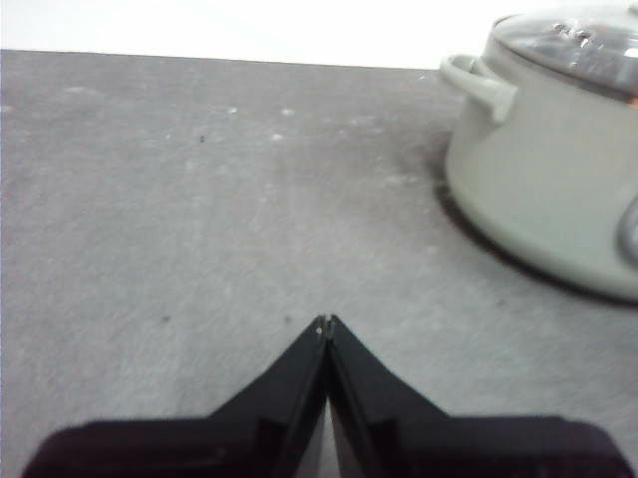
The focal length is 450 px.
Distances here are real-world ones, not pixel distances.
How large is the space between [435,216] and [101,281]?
0.857ft

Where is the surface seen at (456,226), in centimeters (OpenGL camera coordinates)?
(10.9, 1.1, -38.1)

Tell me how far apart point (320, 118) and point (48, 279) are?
34.5 cm

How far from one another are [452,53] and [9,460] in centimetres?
76.5

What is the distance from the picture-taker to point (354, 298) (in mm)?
302

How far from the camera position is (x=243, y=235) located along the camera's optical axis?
344mm

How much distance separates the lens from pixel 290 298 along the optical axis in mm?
297

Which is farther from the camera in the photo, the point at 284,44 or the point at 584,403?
the point at 284,44

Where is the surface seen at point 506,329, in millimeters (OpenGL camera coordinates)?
(116, -58, -292)

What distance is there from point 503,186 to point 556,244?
52mm

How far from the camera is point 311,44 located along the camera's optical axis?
70.6 centimetres

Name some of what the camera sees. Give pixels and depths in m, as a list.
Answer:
- pot (548, 169): 0.287 m

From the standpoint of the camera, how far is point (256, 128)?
497mm

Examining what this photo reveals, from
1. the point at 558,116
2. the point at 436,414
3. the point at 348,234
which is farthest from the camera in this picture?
the point at 348,234

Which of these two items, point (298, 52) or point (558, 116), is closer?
point (558, 116)

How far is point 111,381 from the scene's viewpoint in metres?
0.24

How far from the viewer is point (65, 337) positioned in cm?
25.7

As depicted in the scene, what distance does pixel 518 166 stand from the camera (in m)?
0.30
